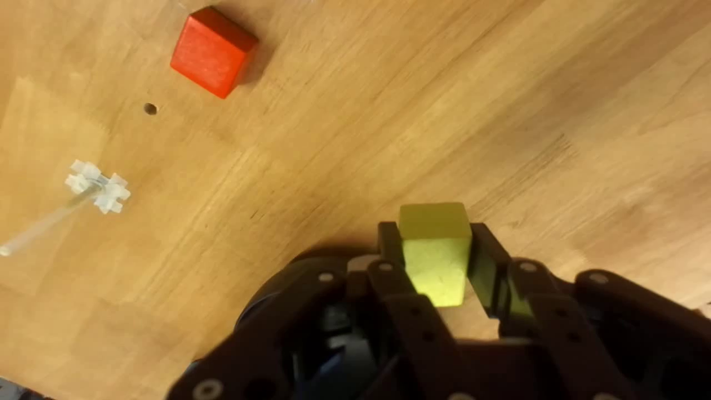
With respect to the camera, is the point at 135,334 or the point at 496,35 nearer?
the point at 496,35

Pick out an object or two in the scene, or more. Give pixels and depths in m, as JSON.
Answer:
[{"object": "yellow block", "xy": [436, 266], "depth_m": 0.156}, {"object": "orange-red block", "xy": [210, 55], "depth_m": 0.242}]

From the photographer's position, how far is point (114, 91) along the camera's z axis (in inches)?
11.57

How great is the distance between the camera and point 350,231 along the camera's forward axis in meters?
0.346

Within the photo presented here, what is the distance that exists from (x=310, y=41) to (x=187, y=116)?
110mm

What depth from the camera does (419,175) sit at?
1.007 feet

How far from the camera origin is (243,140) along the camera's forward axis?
1.002 ft

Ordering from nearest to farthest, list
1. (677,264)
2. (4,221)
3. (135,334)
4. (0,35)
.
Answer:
1. (0,35)
2. (677,264)
3. (4,221)
4. (135,334)

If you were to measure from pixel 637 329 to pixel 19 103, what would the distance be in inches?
15.67

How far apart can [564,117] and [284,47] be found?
189 mm

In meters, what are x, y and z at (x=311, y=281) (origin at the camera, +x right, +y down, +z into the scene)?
(-0.013, 0.023, 0.117)

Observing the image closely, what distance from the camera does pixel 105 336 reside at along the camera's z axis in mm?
474

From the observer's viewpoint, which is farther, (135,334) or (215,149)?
(135,334)

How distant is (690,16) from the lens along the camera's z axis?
0.750ft

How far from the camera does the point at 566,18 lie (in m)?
0.236

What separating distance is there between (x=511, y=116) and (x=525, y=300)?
0.196m

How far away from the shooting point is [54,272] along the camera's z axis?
16.36 inches

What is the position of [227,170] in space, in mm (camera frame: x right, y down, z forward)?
(-103, -26, 323)
